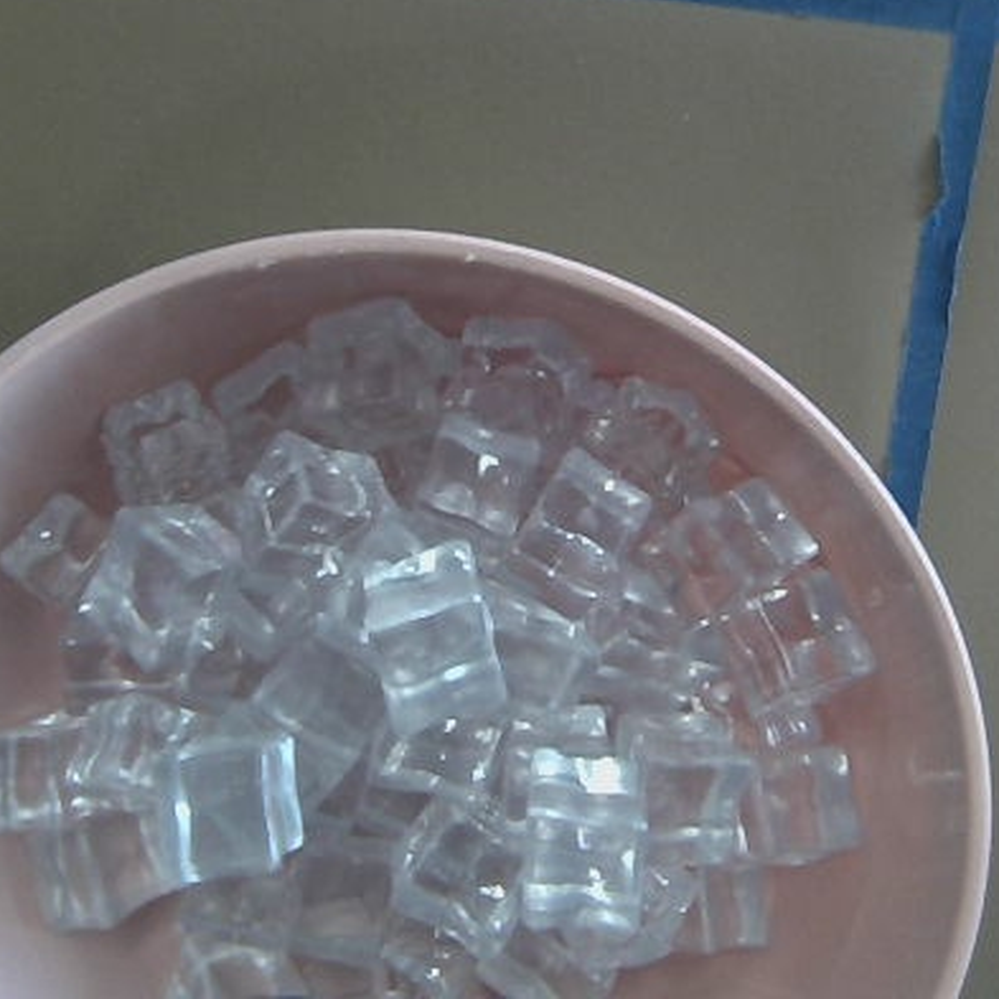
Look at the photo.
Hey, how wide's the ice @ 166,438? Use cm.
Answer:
2.2cm
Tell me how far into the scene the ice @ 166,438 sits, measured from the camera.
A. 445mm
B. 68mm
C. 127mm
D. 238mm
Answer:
D
